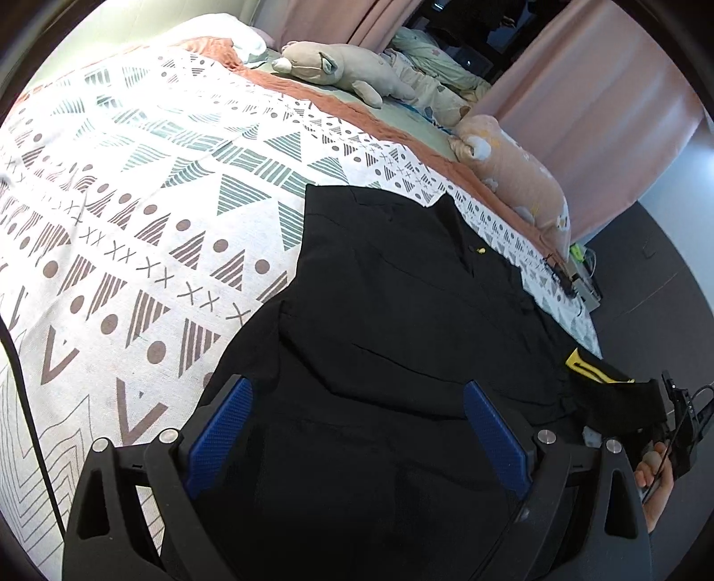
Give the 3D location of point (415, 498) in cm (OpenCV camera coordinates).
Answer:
(4.6, 14.5, 16.4)

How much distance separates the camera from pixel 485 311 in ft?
1.128

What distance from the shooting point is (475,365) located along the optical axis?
10.79 inches

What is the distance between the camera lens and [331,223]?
0.288 meters

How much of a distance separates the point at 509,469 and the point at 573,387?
0.506m

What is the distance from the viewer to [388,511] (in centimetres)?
15.0

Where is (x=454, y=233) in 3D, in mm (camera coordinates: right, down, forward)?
(154, -108, 396)

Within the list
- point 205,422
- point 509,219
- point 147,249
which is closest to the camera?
point 205,422

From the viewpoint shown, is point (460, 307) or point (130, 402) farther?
point (460, 307)

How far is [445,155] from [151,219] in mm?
872

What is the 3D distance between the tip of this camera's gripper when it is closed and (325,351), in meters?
0.070

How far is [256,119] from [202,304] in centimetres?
37.5

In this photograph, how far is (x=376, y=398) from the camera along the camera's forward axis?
0.655 ft

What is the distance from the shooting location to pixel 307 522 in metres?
0.125

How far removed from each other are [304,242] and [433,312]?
152 mm

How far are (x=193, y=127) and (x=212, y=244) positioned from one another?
0.851ft

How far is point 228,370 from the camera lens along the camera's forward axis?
0.158 m

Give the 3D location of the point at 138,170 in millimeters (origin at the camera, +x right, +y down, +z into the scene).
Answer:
(-257, -159, 221)

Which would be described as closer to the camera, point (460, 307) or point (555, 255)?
point (460, 307)

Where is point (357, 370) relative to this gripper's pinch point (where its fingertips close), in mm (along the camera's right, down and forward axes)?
(2, 15, 71)

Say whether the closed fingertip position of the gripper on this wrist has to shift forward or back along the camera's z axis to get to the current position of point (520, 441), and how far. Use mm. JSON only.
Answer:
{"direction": "back", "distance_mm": 65}

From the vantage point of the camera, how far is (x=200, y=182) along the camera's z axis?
254 mm

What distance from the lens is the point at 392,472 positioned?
0.170 m

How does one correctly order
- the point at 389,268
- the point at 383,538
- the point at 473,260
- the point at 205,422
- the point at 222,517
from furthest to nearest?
the point at 473,260 → the point at 389,268 → the point at 383,538 → the point at 222,517 → the point at 205,422

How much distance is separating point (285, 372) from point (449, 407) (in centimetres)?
14.7

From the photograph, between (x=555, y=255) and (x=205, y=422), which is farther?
(x=555, y=255)

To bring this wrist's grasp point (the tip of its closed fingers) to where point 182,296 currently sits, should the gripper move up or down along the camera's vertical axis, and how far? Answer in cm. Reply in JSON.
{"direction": "up", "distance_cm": 4.0}
